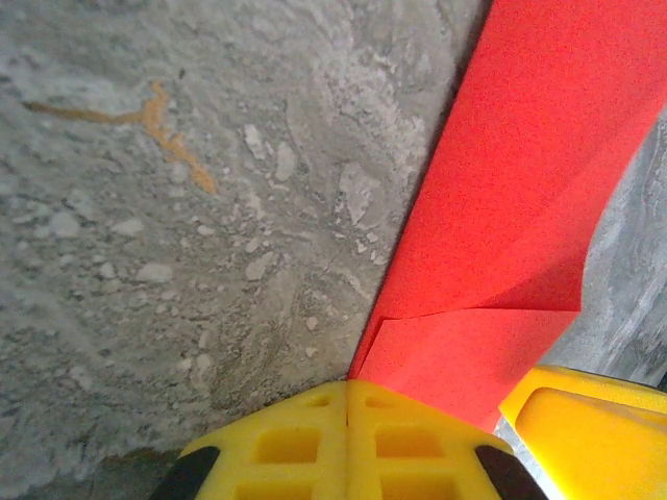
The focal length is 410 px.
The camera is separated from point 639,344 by 28.2 cm.
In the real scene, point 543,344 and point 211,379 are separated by 11.8 cm, point to point.
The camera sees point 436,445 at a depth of 6.6 cm.
